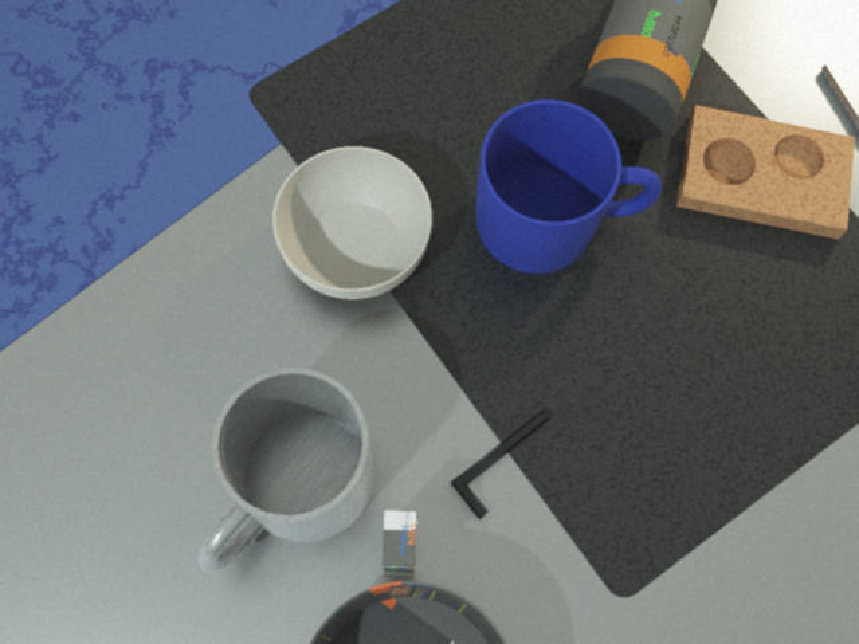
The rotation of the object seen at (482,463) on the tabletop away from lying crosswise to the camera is 38°.
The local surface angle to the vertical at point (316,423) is 90°.
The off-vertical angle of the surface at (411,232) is 43°.
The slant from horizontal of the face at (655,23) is 4°.
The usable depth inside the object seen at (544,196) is 7.5cm.
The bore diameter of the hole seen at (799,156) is 3.2cm.
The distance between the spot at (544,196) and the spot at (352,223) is 12.5cm.
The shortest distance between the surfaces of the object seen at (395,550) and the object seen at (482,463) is 3.1cm.
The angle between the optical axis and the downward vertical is 19°.
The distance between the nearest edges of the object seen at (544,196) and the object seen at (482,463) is 8.9cm.
